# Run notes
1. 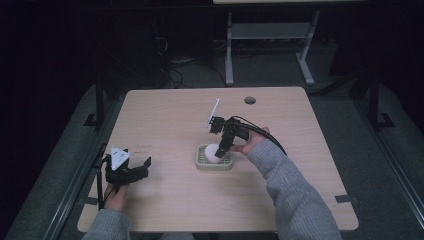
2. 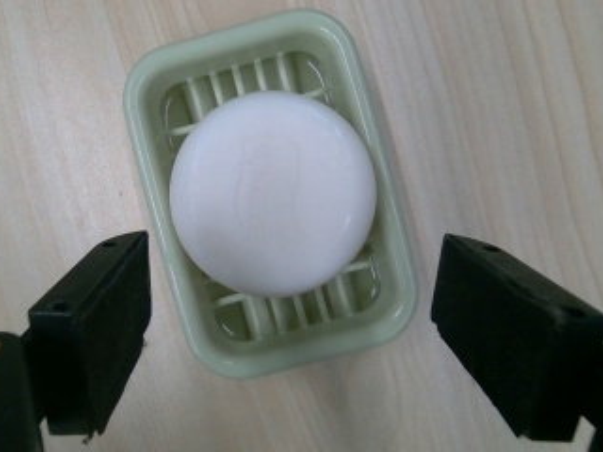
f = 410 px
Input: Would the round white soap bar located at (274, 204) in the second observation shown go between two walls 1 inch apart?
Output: no
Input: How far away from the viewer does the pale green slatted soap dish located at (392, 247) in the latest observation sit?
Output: I'd estimate 5.6 inches.
